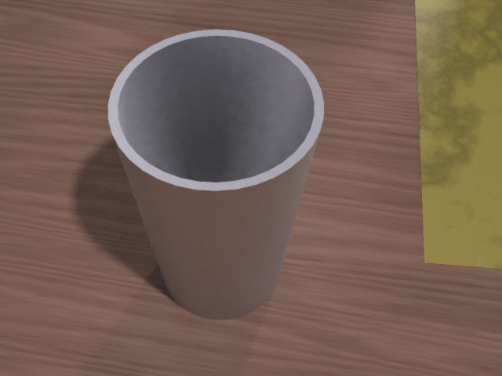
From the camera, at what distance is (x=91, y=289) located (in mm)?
339

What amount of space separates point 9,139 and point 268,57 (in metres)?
0.153

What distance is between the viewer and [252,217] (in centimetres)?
26.5

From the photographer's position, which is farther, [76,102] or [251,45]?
[76,102]

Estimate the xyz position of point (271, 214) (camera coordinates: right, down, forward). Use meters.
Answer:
(0.007, 0.008, 0.270)

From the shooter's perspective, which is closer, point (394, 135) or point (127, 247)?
point (127, 247)

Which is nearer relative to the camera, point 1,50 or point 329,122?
point 329,122

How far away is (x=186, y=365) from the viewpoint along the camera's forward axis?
1.050 ft

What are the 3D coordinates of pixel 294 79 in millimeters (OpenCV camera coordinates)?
(14, -36, 281)

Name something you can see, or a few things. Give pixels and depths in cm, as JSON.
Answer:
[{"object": "cup", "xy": [217, 135], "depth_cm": 31.9}]

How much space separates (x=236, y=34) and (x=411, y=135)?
0.132 metres

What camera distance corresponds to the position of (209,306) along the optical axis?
32.1 centimetres

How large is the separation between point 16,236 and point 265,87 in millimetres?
129

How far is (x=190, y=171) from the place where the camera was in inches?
12.93

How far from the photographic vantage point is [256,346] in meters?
0.325

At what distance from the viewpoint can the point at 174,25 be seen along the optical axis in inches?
16.90

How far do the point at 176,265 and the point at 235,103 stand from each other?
62 millimetres

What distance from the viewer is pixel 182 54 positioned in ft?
0.942
